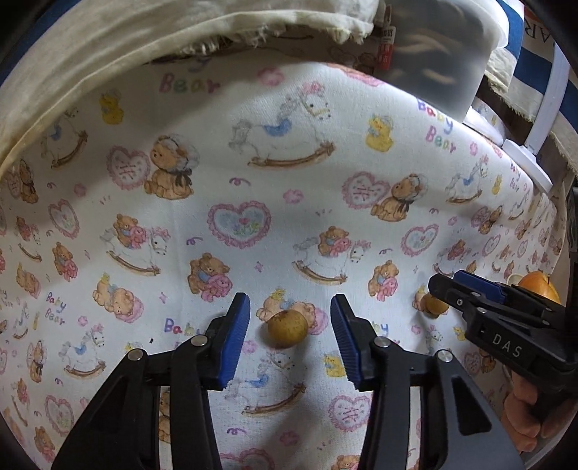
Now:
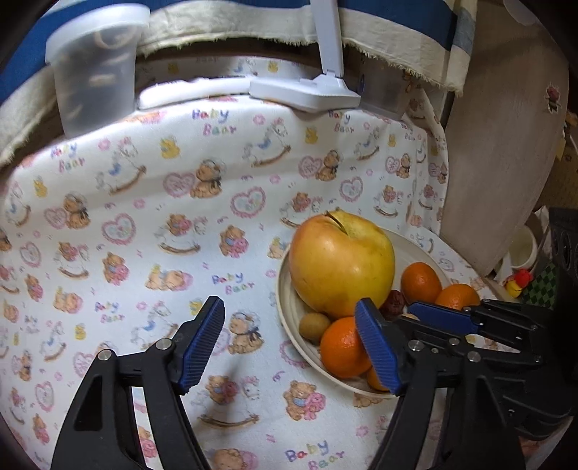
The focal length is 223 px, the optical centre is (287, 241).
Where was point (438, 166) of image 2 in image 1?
[555, 240]
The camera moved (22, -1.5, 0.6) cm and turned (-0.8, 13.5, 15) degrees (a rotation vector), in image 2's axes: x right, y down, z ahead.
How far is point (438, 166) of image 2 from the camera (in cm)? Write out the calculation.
Same point in image 1: (555, 240)
Lens distortion: too large to triangulate
Estimated depth ≈ 29.8 cm
